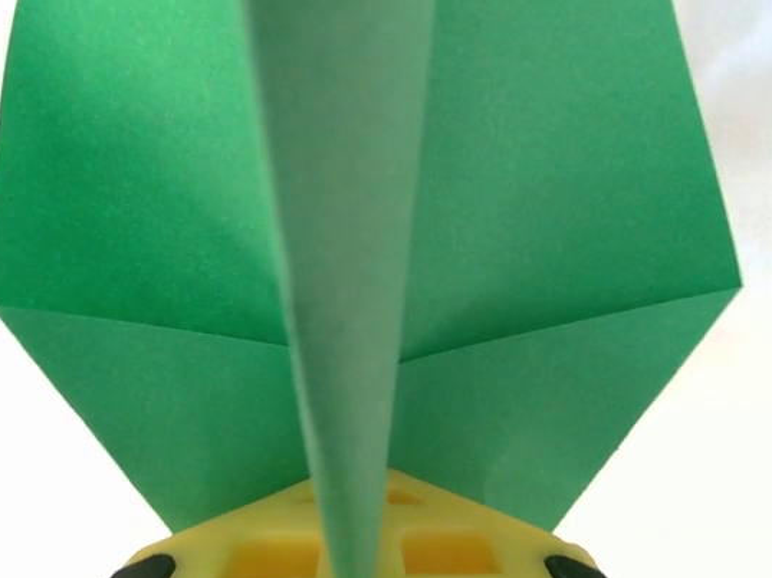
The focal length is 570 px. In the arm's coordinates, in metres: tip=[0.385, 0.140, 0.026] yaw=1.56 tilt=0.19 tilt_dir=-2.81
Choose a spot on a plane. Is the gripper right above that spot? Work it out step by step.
Plane: pixel (547, 174)
Where the gripper would land: (369, 432)
Error right in the picture ~ 0.027 m
Error up in the picture ~ 0.051 m
Picture right, in the arm's axes = (cos(yaw), sin(yaw)) = (cos(1.56), sin(1.56)) = (0.011, 1.000)
Picture up, in the arm's axes = (-sin(yaw), cos(yaw)) = (-1.000, 0.011)
Move = error right * picture right + error up * picture up = 0.027 * (0.011, 1.000) + 0.051 * (-1.000, 0.011) = (-0.051, 0.028) m
Goal = tip + move = (0.385, 0.140) + (-0.051, 0.028) = (0.334, 0.168) m
Distance to move = sqrt((-0.051)**2 + 0.028**2) = 0.058 m
Lined up (within 0.02 m)? 0.058 >= 0.02, so no
